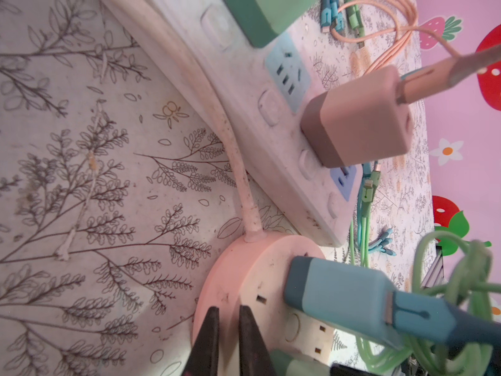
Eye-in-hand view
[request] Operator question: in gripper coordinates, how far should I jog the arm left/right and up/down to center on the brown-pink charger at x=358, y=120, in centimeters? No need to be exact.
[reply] 7 centimeters right, 7 centimeters up
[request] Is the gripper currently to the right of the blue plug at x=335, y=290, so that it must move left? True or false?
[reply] false
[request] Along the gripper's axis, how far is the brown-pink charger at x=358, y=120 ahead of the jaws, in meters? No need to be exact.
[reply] 0.05 meters
